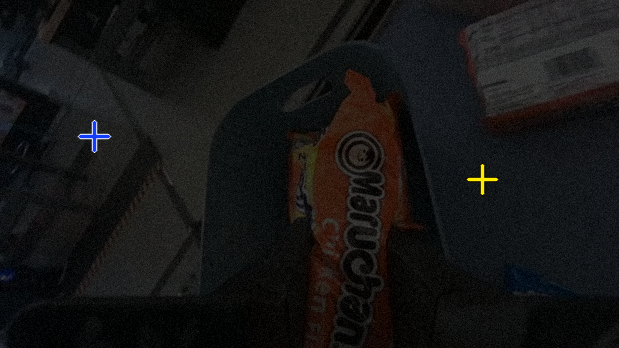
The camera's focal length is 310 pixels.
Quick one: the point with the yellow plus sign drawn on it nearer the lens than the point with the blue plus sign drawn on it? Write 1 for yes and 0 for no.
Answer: 1
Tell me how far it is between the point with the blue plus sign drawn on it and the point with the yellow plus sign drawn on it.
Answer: 376.3 cm
